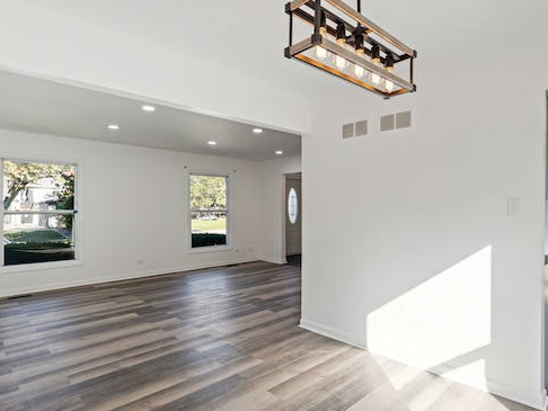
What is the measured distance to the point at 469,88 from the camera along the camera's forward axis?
2631 mm

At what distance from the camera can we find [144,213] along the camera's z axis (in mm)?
7064

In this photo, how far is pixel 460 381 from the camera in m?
2.61

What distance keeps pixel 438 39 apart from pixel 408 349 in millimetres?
2520

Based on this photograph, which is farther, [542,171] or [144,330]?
[144,330]

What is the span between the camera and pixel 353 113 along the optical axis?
343cm

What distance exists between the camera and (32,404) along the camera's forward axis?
2523 millimetres

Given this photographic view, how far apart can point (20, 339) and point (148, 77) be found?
3.07 metres

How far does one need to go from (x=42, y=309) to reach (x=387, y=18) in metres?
5.34

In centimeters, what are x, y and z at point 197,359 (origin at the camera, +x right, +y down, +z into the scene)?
(-68, 140, 316)

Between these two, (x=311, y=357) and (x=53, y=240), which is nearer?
(x=311, y=357)

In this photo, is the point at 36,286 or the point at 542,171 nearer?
the point at 542,171

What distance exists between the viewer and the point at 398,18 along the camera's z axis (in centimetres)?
219

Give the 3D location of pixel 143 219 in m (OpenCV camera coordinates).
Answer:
(-2.55, 0.27, 7.05)

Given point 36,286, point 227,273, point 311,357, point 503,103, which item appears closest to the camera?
point 503,103

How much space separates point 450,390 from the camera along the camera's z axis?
2.51 meters

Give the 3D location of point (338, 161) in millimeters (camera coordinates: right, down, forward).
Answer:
(684, -457, 3570)

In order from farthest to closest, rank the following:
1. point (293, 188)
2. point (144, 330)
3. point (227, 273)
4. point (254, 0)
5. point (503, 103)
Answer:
point (293, 188) → point (227, 273) → point (144, 330) → point (503, 103) → point (254, 0)

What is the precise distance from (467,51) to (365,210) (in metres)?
1.55

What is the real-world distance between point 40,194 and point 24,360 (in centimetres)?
367

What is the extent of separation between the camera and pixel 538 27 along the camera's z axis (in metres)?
2.21

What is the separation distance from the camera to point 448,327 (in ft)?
8.86

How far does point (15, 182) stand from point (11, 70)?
14.7 feet
